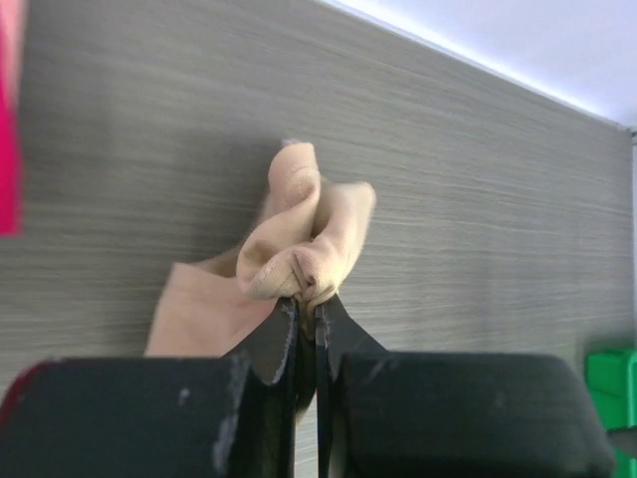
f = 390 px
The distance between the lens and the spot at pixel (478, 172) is 0.483 m.
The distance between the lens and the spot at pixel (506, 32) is 0.446 m.
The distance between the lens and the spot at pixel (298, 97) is 0.361 m.
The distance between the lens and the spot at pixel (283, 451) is 0.066 m.
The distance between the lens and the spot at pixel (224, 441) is 0.030 m.
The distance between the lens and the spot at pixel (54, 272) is 0.262 m.
